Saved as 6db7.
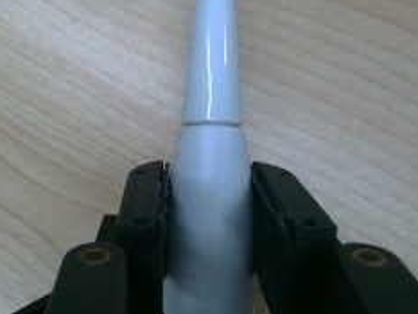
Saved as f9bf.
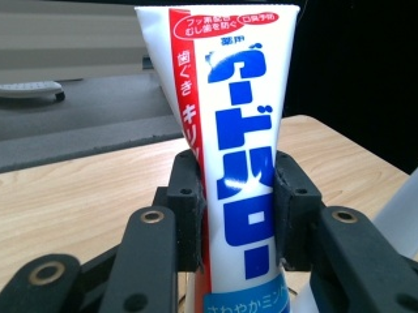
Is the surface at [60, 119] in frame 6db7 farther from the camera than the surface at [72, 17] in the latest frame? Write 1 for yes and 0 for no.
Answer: 0
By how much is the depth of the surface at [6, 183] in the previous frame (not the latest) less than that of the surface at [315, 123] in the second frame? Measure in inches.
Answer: 16.0 inches
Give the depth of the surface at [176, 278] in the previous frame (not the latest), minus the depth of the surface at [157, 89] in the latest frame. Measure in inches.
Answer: -72.1 inches
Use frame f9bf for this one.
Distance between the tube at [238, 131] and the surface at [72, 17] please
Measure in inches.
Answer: 46.9 inches
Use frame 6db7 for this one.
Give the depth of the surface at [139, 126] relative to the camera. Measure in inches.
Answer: 4.7 inches
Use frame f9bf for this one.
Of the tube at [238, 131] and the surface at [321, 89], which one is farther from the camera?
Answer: The surface at [321, 89]
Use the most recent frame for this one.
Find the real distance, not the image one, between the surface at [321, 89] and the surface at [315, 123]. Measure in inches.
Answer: 36.1 inches
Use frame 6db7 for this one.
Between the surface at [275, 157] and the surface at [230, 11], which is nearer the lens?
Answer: The surface at [230, 11]
